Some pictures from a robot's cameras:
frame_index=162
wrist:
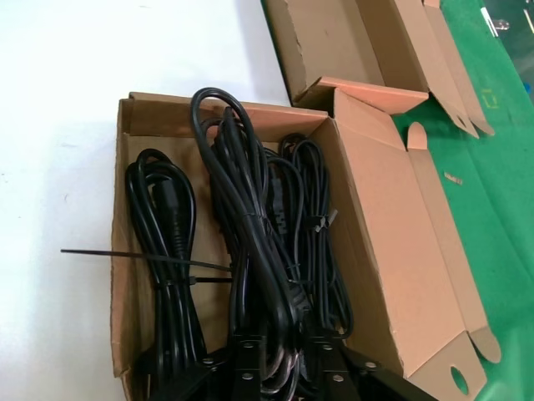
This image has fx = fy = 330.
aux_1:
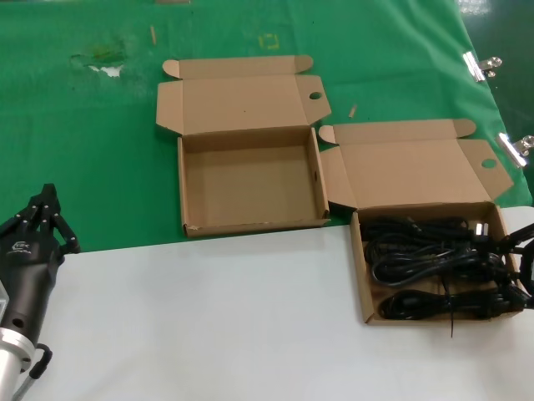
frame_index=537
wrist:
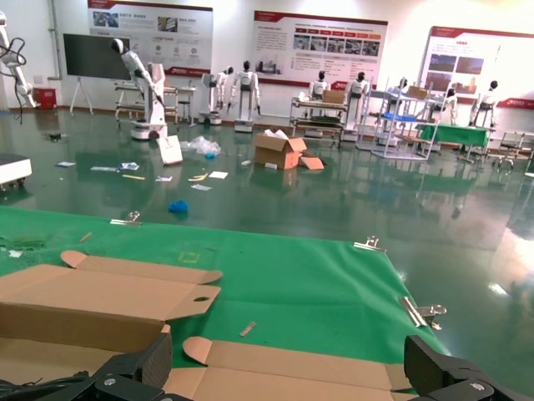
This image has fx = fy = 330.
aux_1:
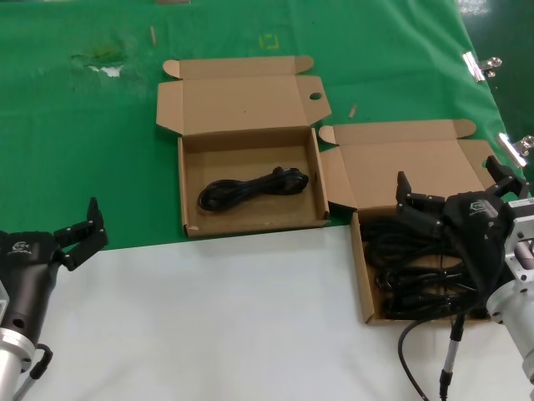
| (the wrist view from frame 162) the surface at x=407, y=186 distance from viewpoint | 40 centimeters |
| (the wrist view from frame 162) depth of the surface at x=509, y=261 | 46 centimeters |
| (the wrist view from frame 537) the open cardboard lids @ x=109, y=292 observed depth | 50 centimeters |
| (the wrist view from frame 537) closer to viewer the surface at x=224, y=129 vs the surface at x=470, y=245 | the surface at x=470, y=245 |
